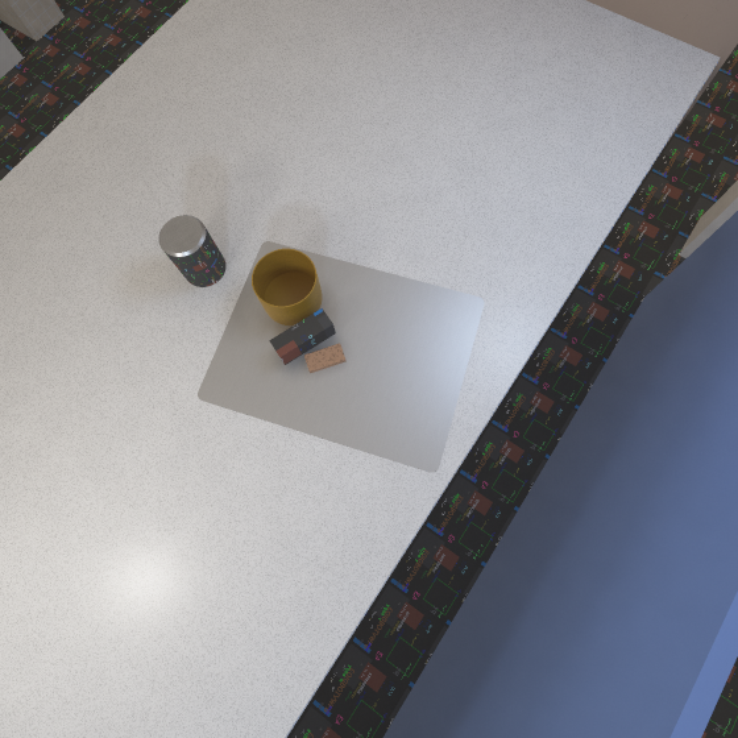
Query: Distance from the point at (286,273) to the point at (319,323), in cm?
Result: 13
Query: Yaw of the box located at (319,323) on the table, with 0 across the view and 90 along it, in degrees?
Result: 34
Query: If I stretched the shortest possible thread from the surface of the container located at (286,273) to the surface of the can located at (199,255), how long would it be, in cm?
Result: 8
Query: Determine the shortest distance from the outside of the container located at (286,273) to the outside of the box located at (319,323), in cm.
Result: 1
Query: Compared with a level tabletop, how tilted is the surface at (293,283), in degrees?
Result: 0
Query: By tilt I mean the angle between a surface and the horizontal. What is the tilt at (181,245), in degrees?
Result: 1
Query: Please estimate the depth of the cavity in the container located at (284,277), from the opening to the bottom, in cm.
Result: 7
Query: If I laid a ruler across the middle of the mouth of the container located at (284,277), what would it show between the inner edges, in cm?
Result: 10
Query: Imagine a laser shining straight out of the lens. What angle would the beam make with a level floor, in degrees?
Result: 72
